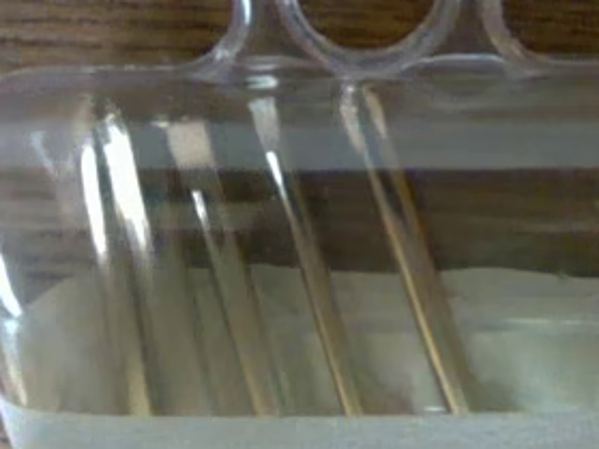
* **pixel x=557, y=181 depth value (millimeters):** 68
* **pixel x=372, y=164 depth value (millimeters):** 66
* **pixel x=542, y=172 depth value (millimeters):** 67
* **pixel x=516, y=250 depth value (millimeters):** 68
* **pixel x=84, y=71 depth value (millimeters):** 76
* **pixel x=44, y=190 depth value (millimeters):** 73
